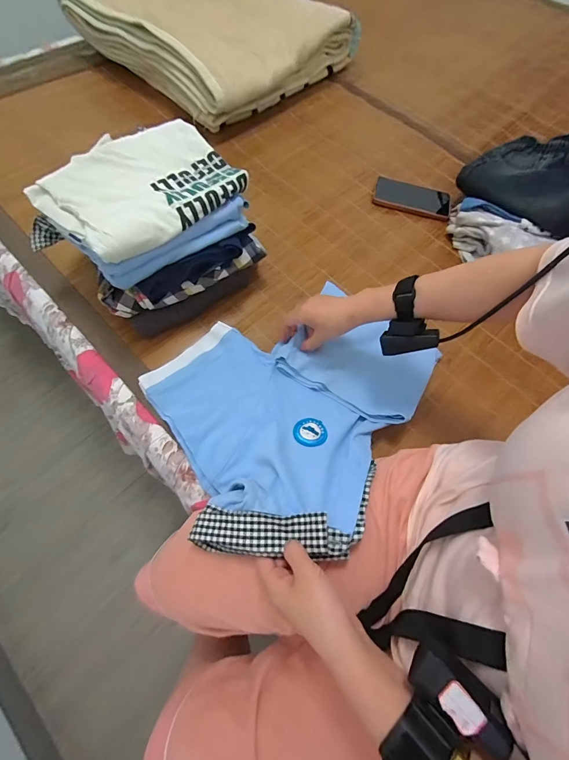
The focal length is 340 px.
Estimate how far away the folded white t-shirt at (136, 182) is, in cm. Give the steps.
Endpoints: (61, 232), (204, 139)
Physical size ≈ 23.7 cm
Apparent size = √((204 − 61)² + (232 − 139)²) = 171 px
Distance = focal length × physical size / apparent size = 340 × 23.7 / 171 = 47.1 cm
